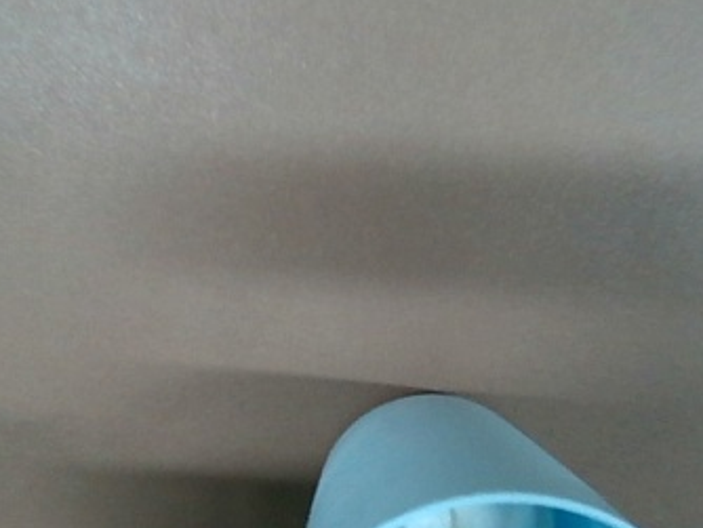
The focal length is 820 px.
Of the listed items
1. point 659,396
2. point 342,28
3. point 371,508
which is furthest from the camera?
point 659,396

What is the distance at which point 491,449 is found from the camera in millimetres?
167

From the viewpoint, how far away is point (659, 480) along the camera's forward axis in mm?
220

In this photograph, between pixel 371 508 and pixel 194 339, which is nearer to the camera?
pixel 371 508

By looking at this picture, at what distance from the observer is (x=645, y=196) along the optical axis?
208 millimetres

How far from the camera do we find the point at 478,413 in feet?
0.656

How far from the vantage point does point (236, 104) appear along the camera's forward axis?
0.647ft

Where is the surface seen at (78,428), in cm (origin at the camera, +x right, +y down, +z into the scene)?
(-7.2, 4.3, 20.8)

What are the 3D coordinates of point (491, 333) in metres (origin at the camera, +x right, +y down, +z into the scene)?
(0.035, 0.018, 0.211)

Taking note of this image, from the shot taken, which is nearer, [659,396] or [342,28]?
[342,28]

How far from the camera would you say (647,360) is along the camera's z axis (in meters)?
0.215

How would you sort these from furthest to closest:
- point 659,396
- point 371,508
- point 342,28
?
point 659,396
point 342,28
point 371,508

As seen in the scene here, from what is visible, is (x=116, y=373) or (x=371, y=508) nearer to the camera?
(x=371, y=508)

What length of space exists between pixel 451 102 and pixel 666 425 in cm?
10.1

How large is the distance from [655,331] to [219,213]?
4.49 inches

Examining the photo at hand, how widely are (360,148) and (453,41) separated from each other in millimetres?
32

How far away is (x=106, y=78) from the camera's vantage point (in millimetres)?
194

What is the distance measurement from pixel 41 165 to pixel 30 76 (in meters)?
0.021

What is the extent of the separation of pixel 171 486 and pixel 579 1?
0.515ft

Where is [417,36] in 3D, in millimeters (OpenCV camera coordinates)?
(15, -53, 198)

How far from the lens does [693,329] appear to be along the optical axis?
0.214m

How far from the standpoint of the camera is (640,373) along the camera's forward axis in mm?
215

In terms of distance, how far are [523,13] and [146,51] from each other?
0.289 ft
